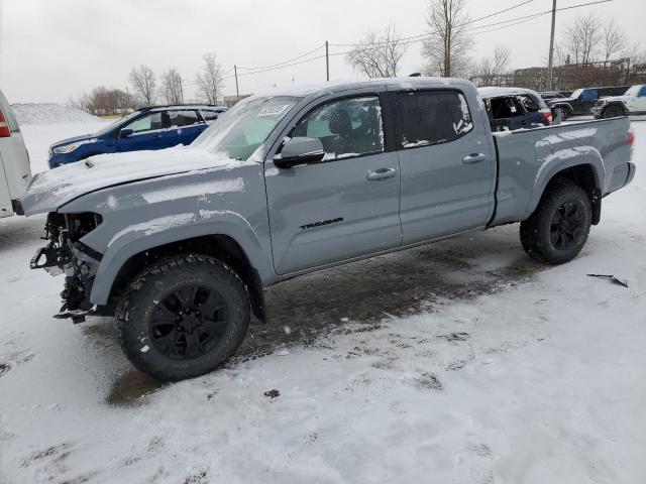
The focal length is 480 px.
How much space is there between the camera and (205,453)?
244 cm

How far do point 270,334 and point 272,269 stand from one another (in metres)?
0.69

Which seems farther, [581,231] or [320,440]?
[581,231]

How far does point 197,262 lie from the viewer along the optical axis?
305cm

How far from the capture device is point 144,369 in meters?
2.97

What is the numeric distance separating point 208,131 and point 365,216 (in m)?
1.72

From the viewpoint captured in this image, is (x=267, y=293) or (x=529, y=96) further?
(x=529, y=96)

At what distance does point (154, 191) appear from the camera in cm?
291

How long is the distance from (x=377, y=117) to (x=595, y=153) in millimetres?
2506

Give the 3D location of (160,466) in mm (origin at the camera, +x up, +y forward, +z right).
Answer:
(-1096, 2367, -791)

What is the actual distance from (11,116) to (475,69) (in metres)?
64.2

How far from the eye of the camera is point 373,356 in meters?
3.30

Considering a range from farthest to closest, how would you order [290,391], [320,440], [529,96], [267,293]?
[529,96]
[267,293]
[290,391]
[320,440]

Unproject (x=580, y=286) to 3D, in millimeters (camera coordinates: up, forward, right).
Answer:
(-399, 4305, 2289)

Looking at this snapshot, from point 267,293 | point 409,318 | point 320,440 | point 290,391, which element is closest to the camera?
point 320,440

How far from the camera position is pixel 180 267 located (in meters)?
2.99

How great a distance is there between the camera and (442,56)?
3794 cm

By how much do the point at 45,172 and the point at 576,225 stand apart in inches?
189

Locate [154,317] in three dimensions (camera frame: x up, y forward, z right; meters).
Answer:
(-0.46, 2.97, -1.03)

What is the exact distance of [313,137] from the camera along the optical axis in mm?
3439

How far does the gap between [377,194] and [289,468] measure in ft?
6.64

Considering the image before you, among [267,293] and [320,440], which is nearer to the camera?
[320,440]

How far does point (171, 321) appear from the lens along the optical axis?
3.04 m
